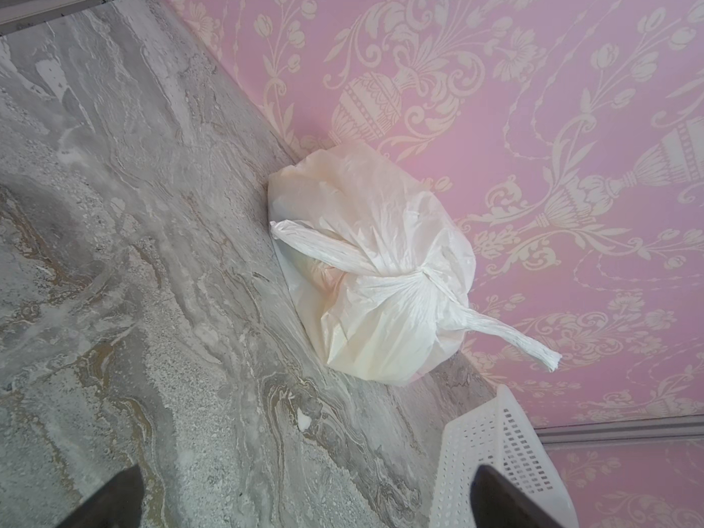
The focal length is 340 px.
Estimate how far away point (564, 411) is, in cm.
80.5
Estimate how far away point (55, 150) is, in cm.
25.9
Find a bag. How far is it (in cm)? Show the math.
Pixel: (376, 257)
Opposite edges: (314, 349), (462, 233)
Apparent size = sqrt((462 - 314)^2 + (349 - 233)^2) = 188 px
Actual size: about 18.6 cm
Depth = focal length * actual size / apparent size = 340 * 18.6 / 188 = 33.6 cm
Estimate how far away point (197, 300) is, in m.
0.30
